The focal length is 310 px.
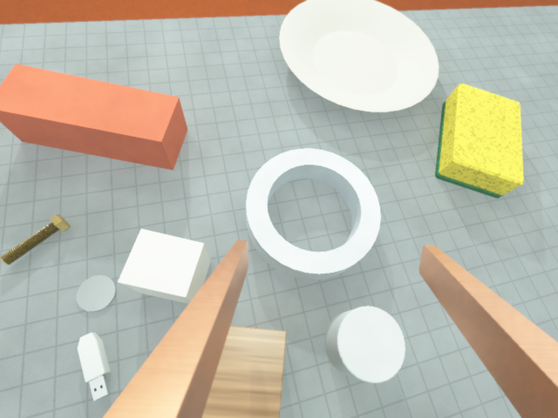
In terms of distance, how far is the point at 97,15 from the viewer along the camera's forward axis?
1.541 meters

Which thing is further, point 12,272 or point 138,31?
point 138,31

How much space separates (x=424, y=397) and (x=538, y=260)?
16.7 centimetres

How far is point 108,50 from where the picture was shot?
1.034 feet

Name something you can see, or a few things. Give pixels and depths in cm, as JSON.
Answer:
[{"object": "bolt", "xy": [36, 239], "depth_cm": 22.6}, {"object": "block", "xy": [248, 375], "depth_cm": 17.0}, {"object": "coin", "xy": [96, 293], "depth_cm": 22.1}, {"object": "plug", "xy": [94, 364], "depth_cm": 19.6}, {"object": "cylinder", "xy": [365, 344], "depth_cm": 19.2}]

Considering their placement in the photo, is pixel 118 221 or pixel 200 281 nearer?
pixel 200 281

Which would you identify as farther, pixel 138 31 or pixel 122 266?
pixel 138 31

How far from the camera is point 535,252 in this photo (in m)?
0.270

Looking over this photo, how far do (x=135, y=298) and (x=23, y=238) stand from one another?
0.316 feet

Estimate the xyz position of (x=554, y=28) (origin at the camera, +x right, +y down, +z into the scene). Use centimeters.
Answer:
(39.2, -25.7, 41.7)

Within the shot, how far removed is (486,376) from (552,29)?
486 mm

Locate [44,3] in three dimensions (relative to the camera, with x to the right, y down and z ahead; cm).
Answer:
(-113.4, -99.7, 153.5)

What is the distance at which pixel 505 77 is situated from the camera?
1.193 ft

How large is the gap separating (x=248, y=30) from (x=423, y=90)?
20.4 cm

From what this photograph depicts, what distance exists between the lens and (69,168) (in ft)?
0.852

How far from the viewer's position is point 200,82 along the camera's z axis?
31.1 cm

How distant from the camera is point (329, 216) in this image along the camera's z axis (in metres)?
0.265

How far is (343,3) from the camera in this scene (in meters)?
0.359
